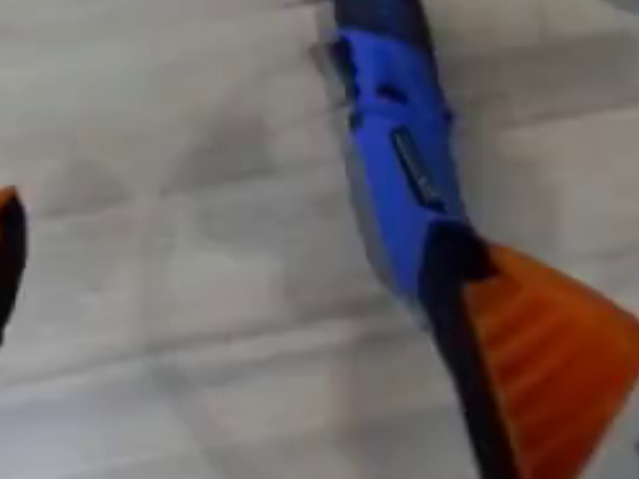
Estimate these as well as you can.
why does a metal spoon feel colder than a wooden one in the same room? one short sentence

Metal conducts heat away from your hand faster than wood does.

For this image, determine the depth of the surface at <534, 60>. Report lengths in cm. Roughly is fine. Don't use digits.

fifty-four centimetres

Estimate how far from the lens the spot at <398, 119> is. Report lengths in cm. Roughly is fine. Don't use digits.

forty-nine centimetres

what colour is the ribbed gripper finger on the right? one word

Orange

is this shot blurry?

Yes, the whole shot looks blurry.

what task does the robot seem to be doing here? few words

Grasping or placing a tool

